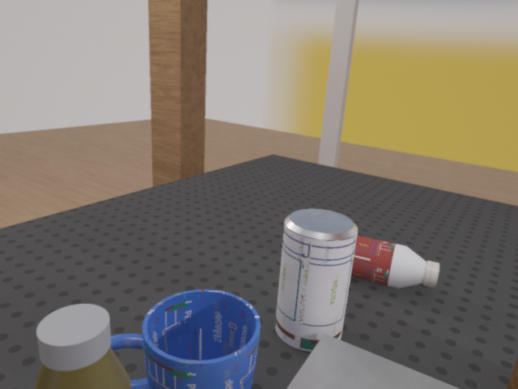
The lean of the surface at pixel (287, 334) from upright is 0°.
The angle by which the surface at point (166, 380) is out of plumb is 3°.
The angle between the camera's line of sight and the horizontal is 19°.
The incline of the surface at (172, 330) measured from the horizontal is 86°.
